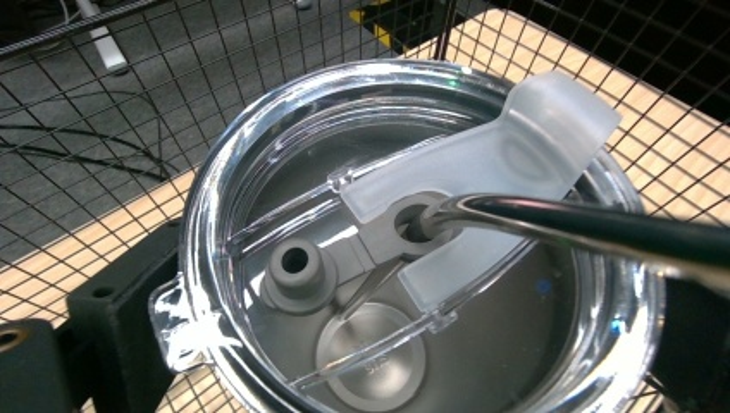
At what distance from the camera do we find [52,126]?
118.8cm

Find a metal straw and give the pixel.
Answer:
(594, 231)

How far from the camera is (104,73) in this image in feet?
4.30

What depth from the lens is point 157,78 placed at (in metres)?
1.38

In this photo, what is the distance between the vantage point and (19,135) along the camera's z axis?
1167 millimetres

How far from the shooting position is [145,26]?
150.3cm

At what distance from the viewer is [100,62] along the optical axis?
134.3 centimetres

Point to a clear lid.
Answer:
[259, 172]

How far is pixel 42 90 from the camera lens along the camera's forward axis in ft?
4.17

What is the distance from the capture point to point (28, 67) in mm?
1323
